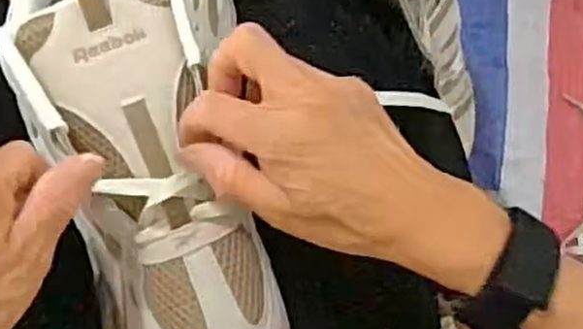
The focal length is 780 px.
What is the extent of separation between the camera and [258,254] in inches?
15.51

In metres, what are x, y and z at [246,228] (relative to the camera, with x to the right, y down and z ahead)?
(-0.022, 0.032, 0.389)

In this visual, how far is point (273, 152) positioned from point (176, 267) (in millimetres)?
84

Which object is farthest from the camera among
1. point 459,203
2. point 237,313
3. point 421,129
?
point 421,129

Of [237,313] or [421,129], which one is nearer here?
[237,313]

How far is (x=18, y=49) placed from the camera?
1.201ft

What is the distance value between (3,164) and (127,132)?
0.197 ft

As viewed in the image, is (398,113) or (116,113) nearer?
(116,113)

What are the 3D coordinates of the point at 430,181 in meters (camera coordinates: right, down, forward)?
(0.061, 0.008, 0.342)

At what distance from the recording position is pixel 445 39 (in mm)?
626

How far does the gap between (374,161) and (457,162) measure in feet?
0.64

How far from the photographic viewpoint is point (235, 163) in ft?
1.11

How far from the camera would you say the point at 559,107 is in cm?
75.7

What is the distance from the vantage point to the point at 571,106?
757 millimetres

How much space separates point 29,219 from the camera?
12.82 inches

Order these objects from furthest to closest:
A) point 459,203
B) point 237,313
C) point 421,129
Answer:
point 421,129 > point 237,313 > point 459,203

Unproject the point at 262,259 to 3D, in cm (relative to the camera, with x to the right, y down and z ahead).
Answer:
(-1.5, 4.9, 39.7)

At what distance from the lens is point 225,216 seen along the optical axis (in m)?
0.38

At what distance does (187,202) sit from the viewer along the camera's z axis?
0.37 metres

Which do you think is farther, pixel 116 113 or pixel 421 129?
pixel 421 129

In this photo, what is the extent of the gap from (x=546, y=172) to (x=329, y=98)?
0.47 metres

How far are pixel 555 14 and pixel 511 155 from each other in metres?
0.15

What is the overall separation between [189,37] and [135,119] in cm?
4.7
